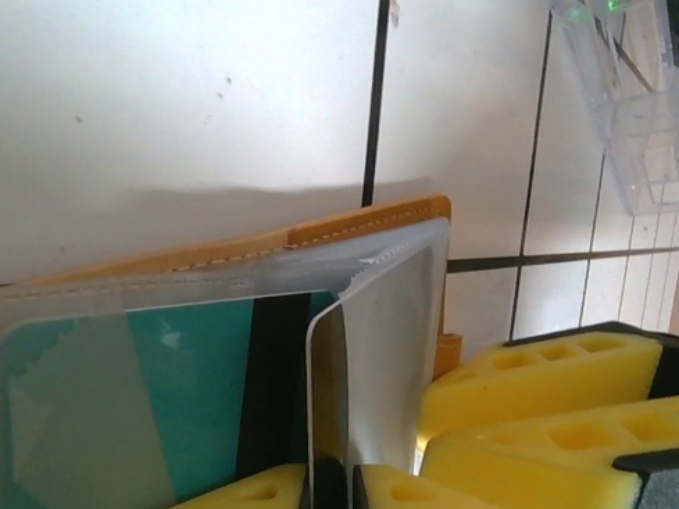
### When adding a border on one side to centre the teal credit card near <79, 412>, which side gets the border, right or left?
left

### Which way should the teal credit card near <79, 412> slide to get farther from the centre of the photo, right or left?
left

